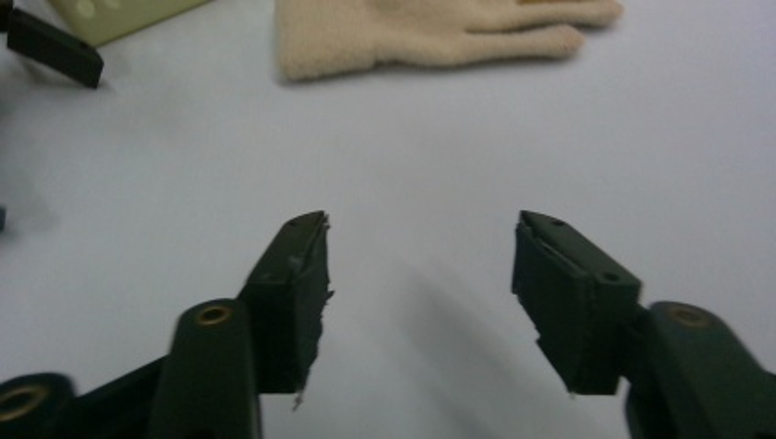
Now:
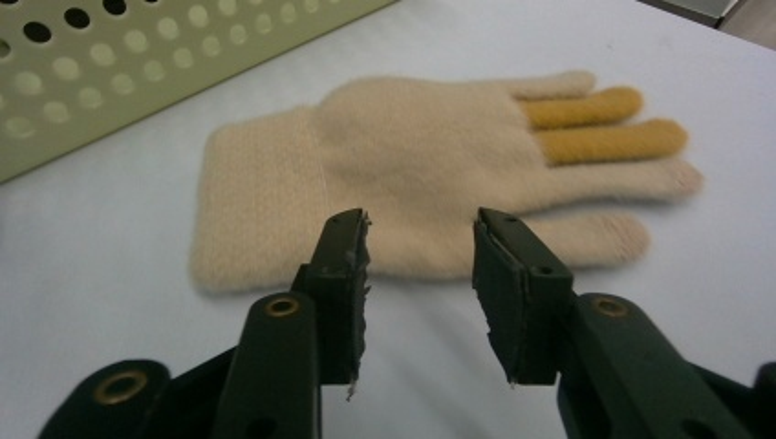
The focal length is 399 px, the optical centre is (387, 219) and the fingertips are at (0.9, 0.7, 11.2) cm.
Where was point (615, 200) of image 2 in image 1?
[563, 22]
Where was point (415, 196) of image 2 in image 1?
[427, 15]
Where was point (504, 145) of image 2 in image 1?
out of view
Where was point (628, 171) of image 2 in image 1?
[573, 5]
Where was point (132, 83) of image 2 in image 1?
out of view
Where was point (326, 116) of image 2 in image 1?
out of view
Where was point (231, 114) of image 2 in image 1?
out of view
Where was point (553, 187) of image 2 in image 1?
[521, 14]
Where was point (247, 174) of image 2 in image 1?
[311, 6]
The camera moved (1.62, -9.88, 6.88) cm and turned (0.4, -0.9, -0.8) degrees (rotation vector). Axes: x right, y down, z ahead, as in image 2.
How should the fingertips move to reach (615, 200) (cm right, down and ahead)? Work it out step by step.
Match in image 1: (563, 22)
Lens distortion: small
With the camera's turn undone = (563, 22) rotated by (-0.4, 0.9, 0.8) degrees = (573, 27)
Parallax in y = 27 - 200 = -173 px
Pixels from centre = 27 - 219 = -192 px
Depth = (focal length * move down - pixels from centre * move ahead) / parallax = (399 * (-9.88) - (-192) * 6.88) / (-173) = (-3942.12 - (-1320.96)) / (-173) = -2621.16 / (-173) = 15.2 cm
Right of the camera = (x - centre x) * depth / focal length = (615 - 387) * 15.2 / 399 = 8.7 cm
Down from the camera = (y - centre y) * depth / focal length = (200 - 219) * 15.2 / 399 = -0.7 cm
From the fingertips = (right, down, depth) - fingertips = (8.7, -0.7, 15.2) - (0.9, 0.7, 11.2) = (7.8, -1.4, 4.0) cm
If I closed now, would that point be between the fingertips? no
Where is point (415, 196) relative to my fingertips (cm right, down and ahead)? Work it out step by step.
Match in image 1: (427, 15)
Lens distortion: small
With the camera's turn undone = (427, 15) rotated by (-0.4, 0.9, 0.8) degrees = (436, 19)
Parallax in y = 19 - 196 = -177 px
Pixels from centre = 19 - 219 = -200 px
Depth = (focal length * move down - pixels from centre * move ahead) / parallax = (399 * (-9.88) - (-200) * 6.88) / (-177) = (-3942.12 - (-1376)) / (-177) = -2566.12 / (-177) = 14.5 cm
Right of the camera = (x - centre x) * depth / focal length = (415 - 387) * 14.5 / 399 = 1.0 cm
Down from the camera = (y - centre y) * depth / focal length = (196 - 219) * 14.5 / 399 = -0.8 cm
From the fingertips = (right, down, depth) - fingertips = (1.0, -0.8, 14.5) - (0.9, 0.7, 11.2) = (0.1, -1.5, 3.3) cm
If I closed now, would that point be between the fingertips? no
